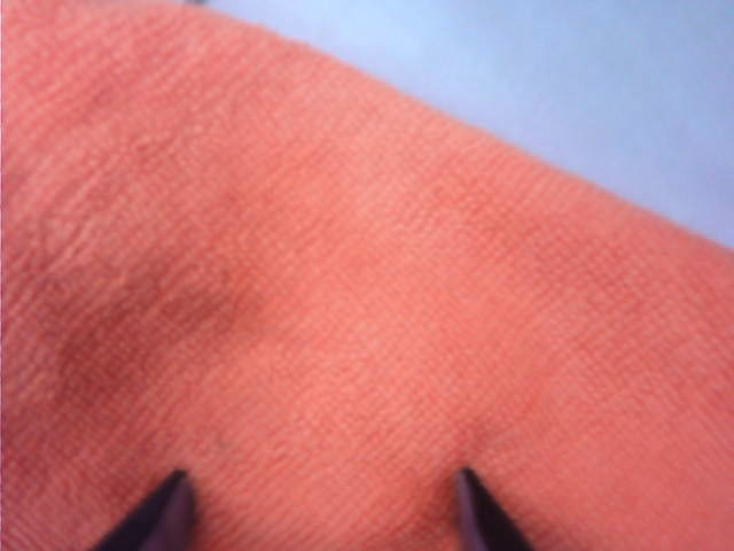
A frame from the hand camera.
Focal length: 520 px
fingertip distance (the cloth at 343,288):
0.035 metres
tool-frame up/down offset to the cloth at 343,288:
up: 0.025 metres
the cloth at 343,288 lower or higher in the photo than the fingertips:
higher
